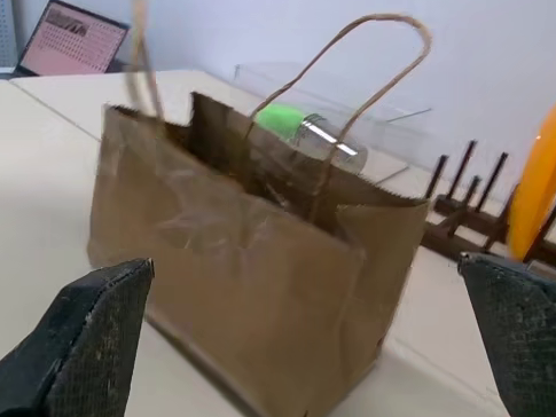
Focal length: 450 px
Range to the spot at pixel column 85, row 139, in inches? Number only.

21.0

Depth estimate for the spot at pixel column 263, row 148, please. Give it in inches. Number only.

11.6

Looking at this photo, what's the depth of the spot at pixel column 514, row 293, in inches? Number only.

3.2

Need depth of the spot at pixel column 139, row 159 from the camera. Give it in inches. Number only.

10.5

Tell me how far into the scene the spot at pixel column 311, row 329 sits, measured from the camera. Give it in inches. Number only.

8.5

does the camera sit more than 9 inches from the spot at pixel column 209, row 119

yep

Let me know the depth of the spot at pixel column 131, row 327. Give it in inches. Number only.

3.4

